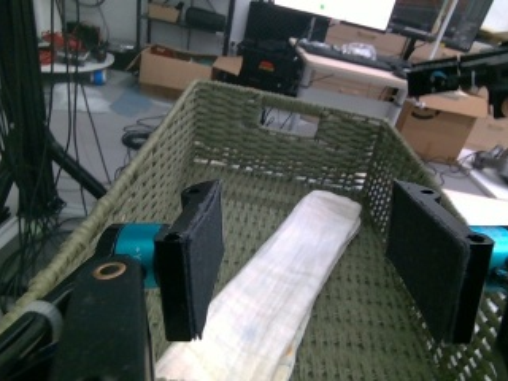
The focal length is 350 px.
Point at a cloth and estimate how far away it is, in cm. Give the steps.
Location: (259, 308)
Endpoints: (238, 273), (303, 331)
Size in the image = √((303 - 238)² + (331 - 273)²) = 87 px
True size ≈ 7.2 cm
Depth = focal length · true size / size in the image = 350 · 7.2 / 87 = 29.0 cm
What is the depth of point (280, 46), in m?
2.818
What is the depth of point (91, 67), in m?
2.384
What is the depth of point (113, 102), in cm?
231.2
